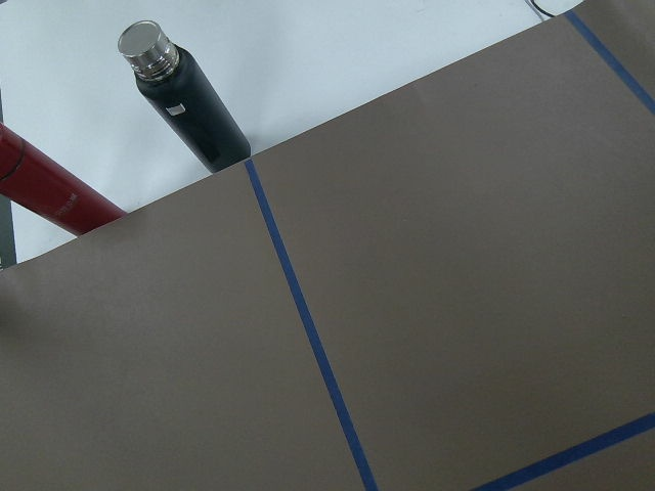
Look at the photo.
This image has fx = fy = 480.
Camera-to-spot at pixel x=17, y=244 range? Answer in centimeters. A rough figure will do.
68 cm

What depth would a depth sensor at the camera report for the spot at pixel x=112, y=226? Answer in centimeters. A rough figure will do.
56 cm

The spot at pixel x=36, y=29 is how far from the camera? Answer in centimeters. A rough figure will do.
87 cm

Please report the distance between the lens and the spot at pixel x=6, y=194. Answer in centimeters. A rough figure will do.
50 cm

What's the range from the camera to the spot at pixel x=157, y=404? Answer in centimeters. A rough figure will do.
47 cm

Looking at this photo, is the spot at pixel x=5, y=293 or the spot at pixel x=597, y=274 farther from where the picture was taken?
the spot at pixel x=5, y=293

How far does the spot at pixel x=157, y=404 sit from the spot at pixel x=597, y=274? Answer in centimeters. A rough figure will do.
43 cm

